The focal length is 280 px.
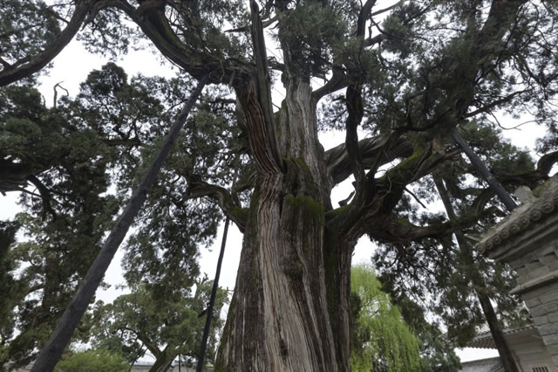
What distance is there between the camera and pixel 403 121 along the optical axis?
296 cm

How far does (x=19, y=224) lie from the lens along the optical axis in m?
5.54

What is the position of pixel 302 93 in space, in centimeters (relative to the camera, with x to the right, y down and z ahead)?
(48, -190, 573)

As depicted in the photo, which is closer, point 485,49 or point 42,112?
point 485,49

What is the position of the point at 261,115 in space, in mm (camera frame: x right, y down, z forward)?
(-164, -676, 2666)

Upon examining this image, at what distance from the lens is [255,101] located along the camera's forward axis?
8.70 feet

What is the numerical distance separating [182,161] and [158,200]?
3.56 ft

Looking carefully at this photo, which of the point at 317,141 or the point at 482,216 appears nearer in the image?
the point at 482,216

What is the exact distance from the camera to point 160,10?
152 inches

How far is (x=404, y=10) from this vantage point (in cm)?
499

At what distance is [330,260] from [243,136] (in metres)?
2.47

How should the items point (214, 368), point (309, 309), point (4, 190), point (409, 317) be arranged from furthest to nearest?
point (409, 317), point (4, 190), point (309, 309), point (214, 368)

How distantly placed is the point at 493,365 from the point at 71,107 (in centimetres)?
1825

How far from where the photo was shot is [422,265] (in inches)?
212

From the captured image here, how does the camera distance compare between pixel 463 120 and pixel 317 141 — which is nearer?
pixel 463 120

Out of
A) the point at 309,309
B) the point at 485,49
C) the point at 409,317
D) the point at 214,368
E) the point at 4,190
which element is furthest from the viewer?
the point at 409,317

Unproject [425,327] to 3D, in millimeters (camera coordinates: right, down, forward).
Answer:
(2976, 2870, 5641)

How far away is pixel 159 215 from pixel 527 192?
17.9 ft

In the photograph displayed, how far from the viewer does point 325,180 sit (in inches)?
160

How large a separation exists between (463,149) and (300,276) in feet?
9.38

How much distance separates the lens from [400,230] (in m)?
3.76

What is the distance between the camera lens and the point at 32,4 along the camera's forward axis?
4094 mm

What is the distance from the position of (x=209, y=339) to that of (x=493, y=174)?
11.9 meters
